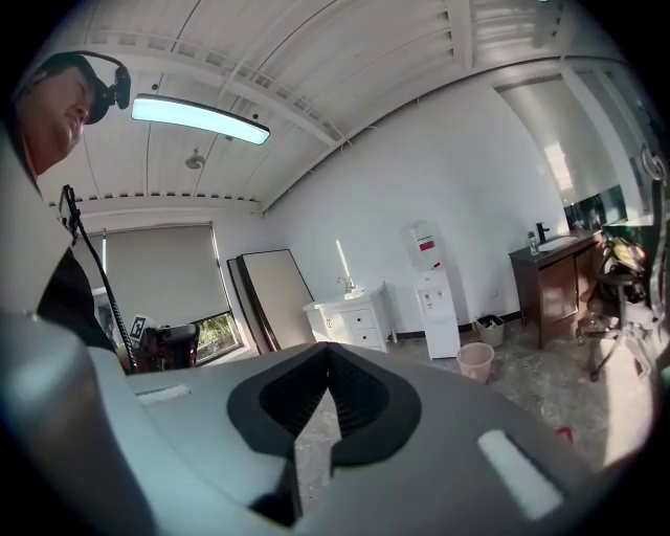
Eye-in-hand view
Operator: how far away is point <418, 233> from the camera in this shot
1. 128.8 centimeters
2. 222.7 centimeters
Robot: 1
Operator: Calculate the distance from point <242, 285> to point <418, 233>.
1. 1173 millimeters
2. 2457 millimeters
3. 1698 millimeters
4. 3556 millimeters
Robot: 2
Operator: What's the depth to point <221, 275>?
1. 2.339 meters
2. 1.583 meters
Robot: 1
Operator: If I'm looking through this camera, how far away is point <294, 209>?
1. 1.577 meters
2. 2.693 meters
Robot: 2
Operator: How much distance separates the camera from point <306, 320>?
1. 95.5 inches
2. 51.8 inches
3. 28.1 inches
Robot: 1
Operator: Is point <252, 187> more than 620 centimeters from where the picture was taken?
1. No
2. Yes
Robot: 1
